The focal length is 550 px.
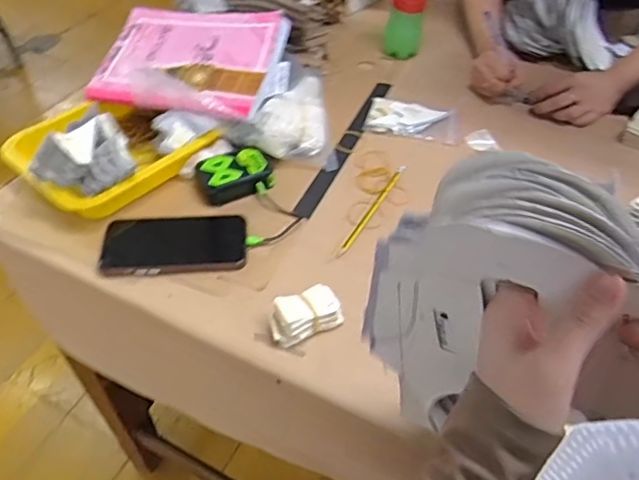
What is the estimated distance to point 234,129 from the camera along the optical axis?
0.70m

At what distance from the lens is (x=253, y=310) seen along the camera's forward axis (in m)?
0.58

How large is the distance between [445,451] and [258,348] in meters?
0.28

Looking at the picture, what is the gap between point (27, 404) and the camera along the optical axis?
50.02 inches

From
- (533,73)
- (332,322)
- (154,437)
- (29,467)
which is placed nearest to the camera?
(332,322)

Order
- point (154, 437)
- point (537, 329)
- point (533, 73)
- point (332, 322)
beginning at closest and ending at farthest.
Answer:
point (537, 329)
point (332, 322)
point (533, 73)
point (154, 437)

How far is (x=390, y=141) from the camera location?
758 millimetres

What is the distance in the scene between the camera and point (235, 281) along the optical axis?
60.1cm

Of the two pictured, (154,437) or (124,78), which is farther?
(154,437)

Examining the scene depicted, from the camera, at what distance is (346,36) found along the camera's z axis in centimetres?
93.3

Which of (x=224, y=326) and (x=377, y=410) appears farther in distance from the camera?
(x=224, y=326)

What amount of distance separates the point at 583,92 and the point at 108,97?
645mm

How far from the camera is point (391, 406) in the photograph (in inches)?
19.73

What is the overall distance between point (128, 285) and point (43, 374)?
88.1cm

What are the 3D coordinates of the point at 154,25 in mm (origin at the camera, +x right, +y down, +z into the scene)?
(-239, -309, 800)

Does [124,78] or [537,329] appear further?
[124,78]

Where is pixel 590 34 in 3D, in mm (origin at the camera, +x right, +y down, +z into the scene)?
(439, -333, 899)

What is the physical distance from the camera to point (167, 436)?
3.432 ft

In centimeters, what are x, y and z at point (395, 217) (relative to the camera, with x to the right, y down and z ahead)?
(9.3, -2.8, 67.3)

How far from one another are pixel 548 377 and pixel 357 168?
49.7 cm

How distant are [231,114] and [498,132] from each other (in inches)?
14.55

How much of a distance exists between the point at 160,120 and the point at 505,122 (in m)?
0.47

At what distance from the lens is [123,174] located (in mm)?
640
